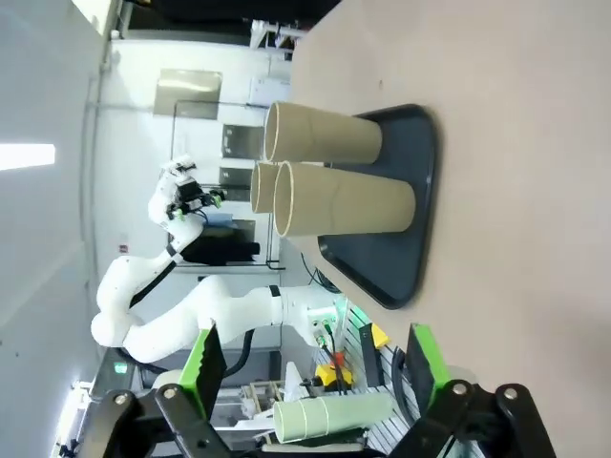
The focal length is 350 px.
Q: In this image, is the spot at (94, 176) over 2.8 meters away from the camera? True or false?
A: True
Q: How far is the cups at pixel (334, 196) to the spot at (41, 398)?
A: 3.52 meters
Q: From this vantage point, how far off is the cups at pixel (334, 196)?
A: 0.37 meters
